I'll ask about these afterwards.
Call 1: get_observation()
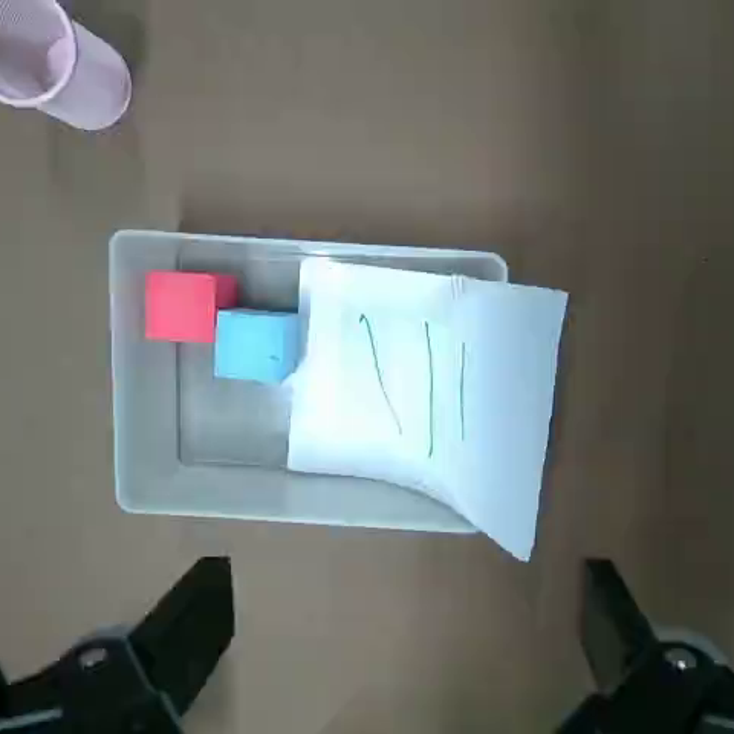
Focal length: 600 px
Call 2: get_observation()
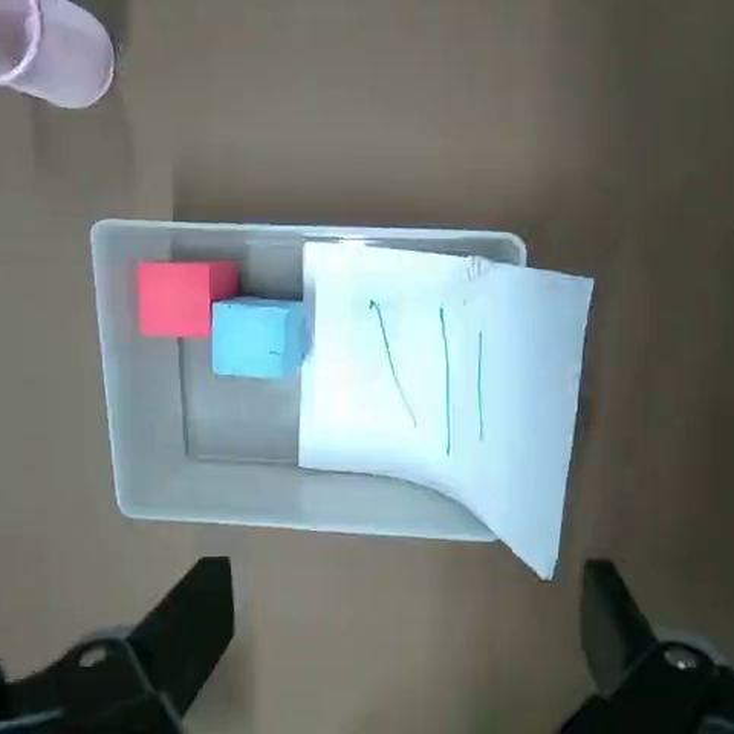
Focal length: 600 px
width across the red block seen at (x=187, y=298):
6.6 centimeters.
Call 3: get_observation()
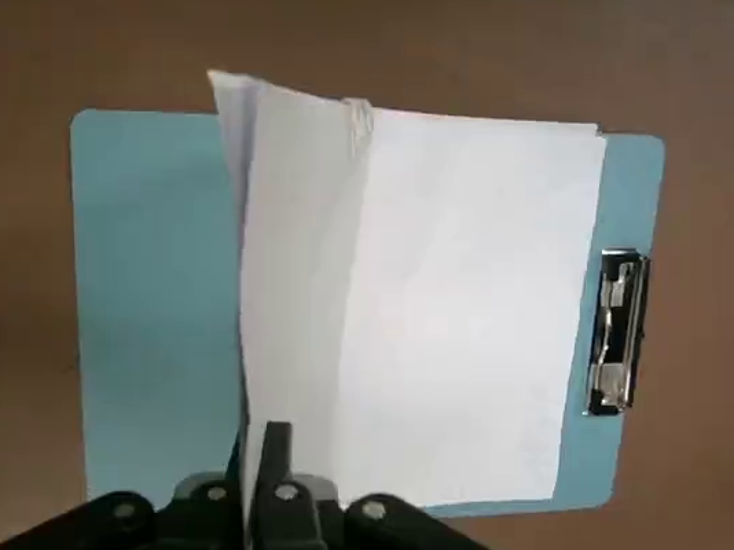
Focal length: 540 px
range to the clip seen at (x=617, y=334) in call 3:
30.3 centimeters.
